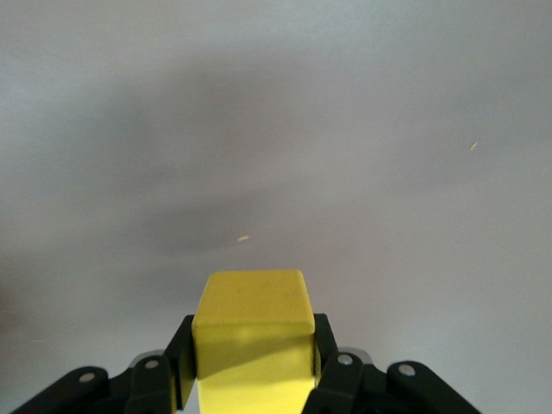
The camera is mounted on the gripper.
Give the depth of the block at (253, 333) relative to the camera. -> 5.4 inches
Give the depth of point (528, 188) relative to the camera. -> 13.1 inches
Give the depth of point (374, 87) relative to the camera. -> 11.4 inches
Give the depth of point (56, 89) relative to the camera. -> 11.5 inches
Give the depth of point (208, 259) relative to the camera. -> 14.8 inches
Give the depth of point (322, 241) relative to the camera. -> 14.3 inches
